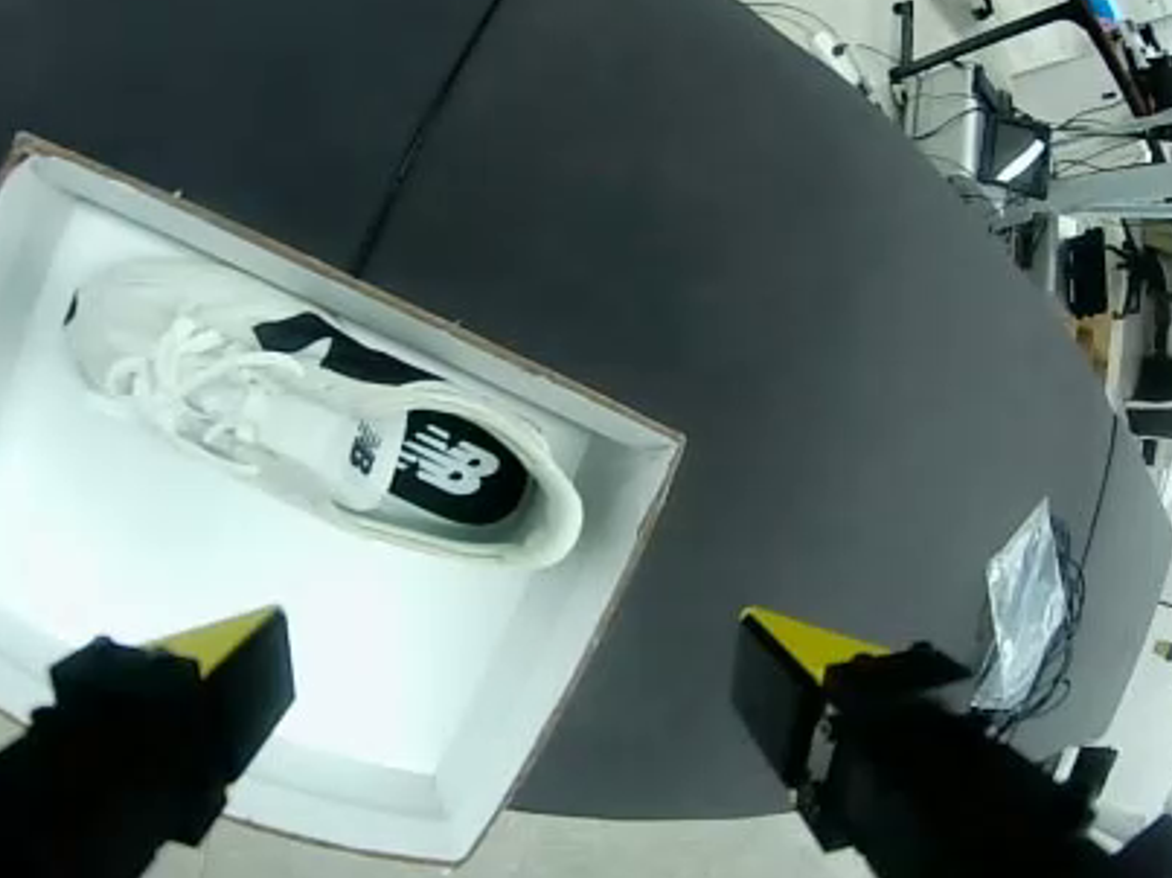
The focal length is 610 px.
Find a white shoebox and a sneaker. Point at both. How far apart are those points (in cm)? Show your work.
White shoebox: pixel (59, 527), depth ≈ 30.9 cm
Sneaker: pixel (225, 361), depth ≈ 25.9 cm
Difference in the image plane ≈ 18.4 cm
Depth difference = 30.9 − 25.9 = 5.0 cm
Distance = √(difference in the image plane² + depth difference²) = √(18.4² + 5.0²) = 19.1 cm
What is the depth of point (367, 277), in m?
0.358
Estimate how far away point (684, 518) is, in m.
0.429
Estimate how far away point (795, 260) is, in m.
0.440
